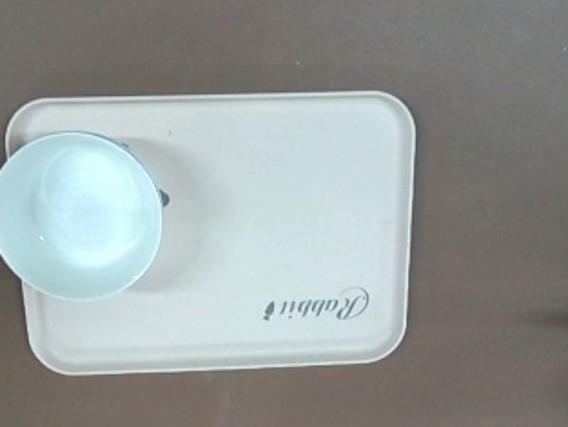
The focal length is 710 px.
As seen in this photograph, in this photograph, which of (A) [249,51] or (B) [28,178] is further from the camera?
(A) [249,51]

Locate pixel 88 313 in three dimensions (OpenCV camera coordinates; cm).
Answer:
(-15.9, 8.1, 55.5)

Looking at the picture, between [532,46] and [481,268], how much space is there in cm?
17.6

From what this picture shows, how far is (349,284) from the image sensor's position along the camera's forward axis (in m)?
0.574

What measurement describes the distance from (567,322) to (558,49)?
8.85 inches

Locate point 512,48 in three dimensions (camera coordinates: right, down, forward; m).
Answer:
(0.171, -0.123, 0.550)

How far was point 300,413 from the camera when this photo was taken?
0.598 m

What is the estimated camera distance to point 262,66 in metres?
0.531

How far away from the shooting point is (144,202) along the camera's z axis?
50.9 cm

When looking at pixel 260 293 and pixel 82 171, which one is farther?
pixel 260 293

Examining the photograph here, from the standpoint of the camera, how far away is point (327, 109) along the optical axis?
0.542 meters

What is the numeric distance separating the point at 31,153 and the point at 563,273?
43.2cm

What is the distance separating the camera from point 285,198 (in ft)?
1.816

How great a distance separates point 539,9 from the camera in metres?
0.546

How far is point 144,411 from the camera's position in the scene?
1.908ft

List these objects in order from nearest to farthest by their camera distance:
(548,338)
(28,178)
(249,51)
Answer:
(28,178), (249,51), (548,338)

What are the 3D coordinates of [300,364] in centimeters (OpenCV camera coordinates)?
(1.3, 12.7, 58.4)

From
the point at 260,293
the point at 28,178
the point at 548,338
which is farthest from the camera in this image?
the point at 548,338

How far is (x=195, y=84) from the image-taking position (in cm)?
52.9

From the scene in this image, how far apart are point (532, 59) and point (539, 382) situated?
0.273 m

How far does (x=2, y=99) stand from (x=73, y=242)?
0.384ft

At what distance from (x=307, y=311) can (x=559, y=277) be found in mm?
213

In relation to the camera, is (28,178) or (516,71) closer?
(28,178)
